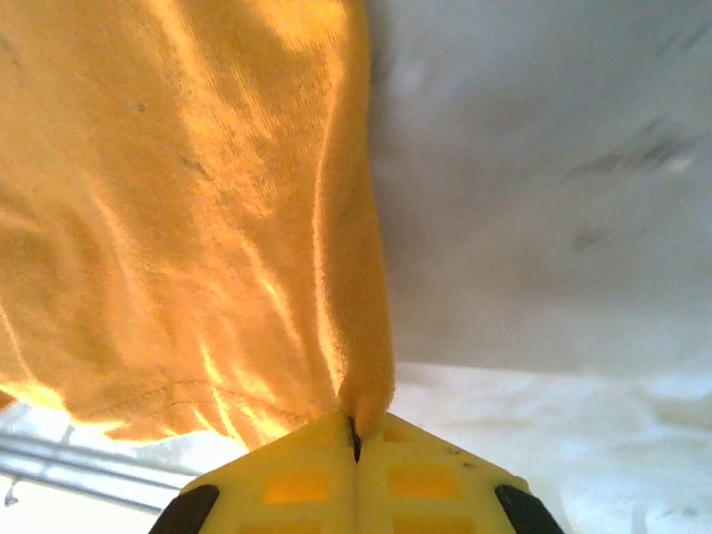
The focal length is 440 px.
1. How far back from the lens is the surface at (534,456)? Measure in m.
0.11
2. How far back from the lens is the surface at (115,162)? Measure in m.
0.09
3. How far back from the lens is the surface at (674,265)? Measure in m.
0.07
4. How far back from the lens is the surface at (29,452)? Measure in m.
0.24
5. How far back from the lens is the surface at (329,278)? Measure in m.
0.09
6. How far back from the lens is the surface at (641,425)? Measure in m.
0.10
